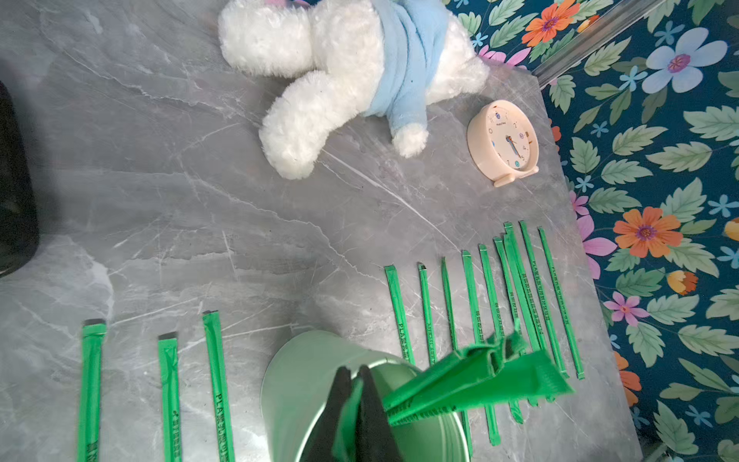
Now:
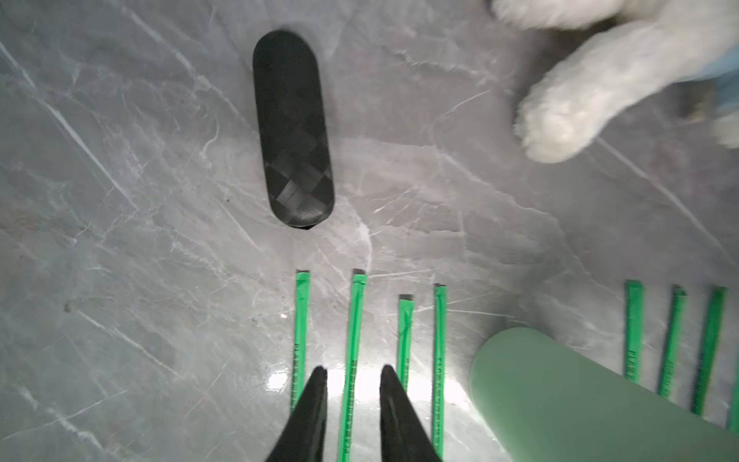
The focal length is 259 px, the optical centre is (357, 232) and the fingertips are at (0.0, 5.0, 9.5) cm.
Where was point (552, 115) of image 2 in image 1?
[273, 136]
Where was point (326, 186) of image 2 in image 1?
[11, 222]
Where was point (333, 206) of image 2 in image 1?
[39, 248]
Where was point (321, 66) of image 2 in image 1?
[19, 93]
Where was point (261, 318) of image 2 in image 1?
out of view
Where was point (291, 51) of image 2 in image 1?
out of view
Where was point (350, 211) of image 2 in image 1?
[75, 251]
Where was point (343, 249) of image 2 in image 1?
[68, 300]
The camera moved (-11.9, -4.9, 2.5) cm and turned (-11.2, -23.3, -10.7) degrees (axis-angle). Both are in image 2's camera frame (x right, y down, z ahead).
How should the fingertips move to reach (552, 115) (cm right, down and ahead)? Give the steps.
Same point in image 1: (273, 136)
Lens distortion: small
Without the rotation = (273, 136) rotated by (11.2, 23.3, 10.7) degrees = (403, 72)
Shift in x = 403 - 552 = -149 px
Pixels from centre = 403 - 357 = 46 px
Depth = (focal length * move right - pixels from centre * move ahead) / shift = (259 * (-11.9) - 46 * 2.5) / (-149) = (-3082.1 - 115) / (-149) = -3197.1 / (-149) = 21.5 cm
Right of the camera: about 16.3 cm
Down from the camera: about -9.1 cm
From the fingertips = (right, down, depth) - fingertips = (16.3, -9.1, 21.5) - (0.0, 5.0, 9.5) = (16.3, -14.1, 12.0) cm
Would closing now pinch that exact spot? no
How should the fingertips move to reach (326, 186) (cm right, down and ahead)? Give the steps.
Same point in image 1: (11, 222)
Lens distortion: small
Without the rotation = (11, 222) rotated by (11.2, 23.3, 10.7) degrees = (210, 143)
Shift in x = 210 - 326 = -116 px
Pixels from centre = 210 - 357 = -147 px
Depth = (focal length * move right - pixels from centre * move ahead) / shift = (259 * (-11.9) - (-147) * 2.5) / (-116) = (-3082.1 - (-367.5)) / (-116) = -2714.6 / (-116) = 23.4 cm
Right of the camera: about -2.8 cm
Down from the camera: about -3.9 cm
From the fingertips = (right, down, depth) - fingertips = (-2.8, -3.9, 23.4) - (0.0, 5.0, 9.5) = (-2.8, -8.9, 13.9) cm
Would closing now pinch that exact spot? no
